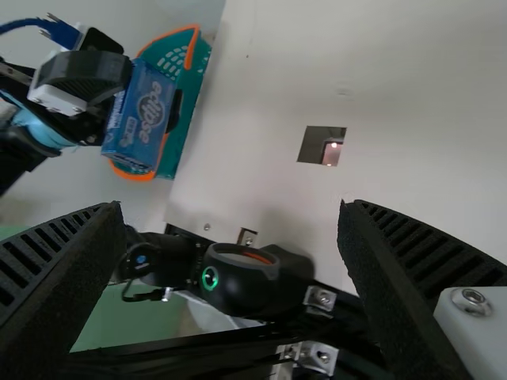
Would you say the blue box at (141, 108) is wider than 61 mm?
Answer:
no
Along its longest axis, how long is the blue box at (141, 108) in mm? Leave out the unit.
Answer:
78
